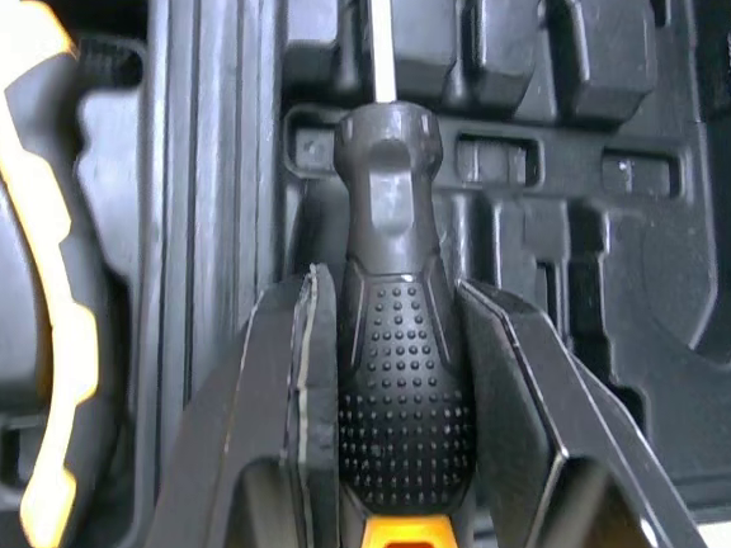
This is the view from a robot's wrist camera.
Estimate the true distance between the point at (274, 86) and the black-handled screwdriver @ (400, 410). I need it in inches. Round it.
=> About 3 in.
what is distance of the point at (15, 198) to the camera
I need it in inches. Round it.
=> About 4 in.
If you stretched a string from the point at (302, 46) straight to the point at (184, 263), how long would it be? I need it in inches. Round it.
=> About 2 in.
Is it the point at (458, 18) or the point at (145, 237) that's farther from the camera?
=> The point at (458, 18).
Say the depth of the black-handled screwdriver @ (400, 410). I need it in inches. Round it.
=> About 3 in.
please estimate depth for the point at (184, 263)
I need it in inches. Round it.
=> About 4 in.
